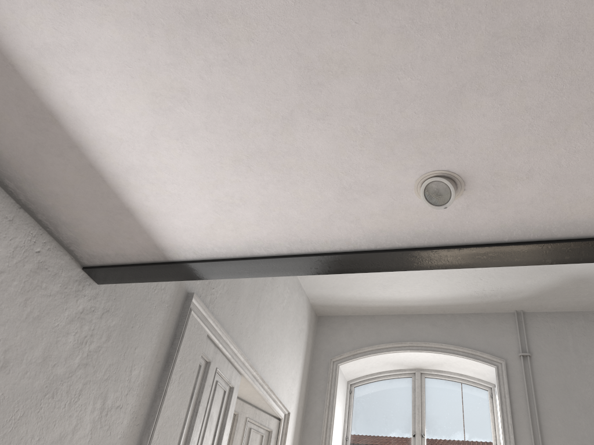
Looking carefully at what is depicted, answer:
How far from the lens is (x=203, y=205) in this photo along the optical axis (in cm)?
216

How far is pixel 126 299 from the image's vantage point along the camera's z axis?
3052 mm

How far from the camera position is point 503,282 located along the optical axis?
18.5ft

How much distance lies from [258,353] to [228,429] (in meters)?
0.82

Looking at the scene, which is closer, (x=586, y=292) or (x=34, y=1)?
(x=34, y=1)

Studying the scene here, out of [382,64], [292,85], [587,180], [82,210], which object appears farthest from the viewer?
[82,210]

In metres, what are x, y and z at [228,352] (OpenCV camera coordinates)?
(-0.57, 1.04, 4.27)

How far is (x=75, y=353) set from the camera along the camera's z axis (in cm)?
263

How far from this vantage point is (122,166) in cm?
204

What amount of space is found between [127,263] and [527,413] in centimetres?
459

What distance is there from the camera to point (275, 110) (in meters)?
1.72

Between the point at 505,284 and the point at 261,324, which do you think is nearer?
the point at 261,324

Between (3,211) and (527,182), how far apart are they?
2160 millimetres

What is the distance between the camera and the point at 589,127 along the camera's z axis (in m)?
1.59

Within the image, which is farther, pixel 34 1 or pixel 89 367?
pixel 89 367

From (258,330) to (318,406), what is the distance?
1707mm

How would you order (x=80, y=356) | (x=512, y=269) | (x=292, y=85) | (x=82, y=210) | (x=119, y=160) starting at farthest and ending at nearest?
(x=512, y=269)
(x=80, y=356)
(x=82, y=210)
(x=119, y=160)
(x=292, y=85)

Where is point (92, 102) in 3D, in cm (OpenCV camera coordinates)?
(-72, -44, 180)

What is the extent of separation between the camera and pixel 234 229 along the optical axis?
89.1 inches

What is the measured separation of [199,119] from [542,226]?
134cm

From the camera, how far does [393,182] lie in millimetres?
1898

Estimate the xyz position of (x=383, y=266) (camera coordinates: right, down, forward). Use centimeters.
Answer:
(39, 18, 230)

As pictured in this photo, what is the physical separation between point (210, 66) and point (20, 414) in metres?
1.77
